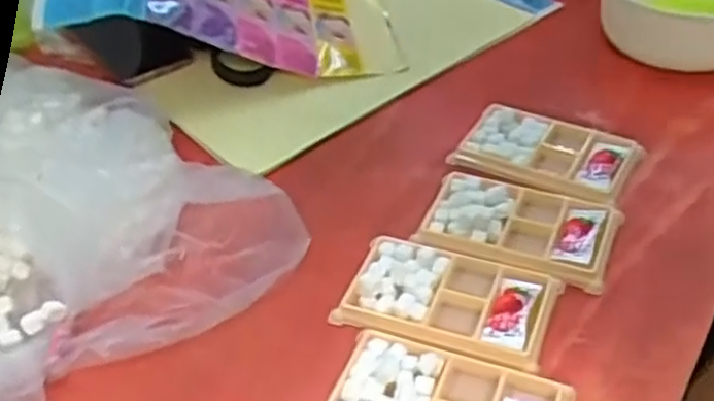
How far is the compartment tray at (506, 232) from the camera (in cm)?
52.6
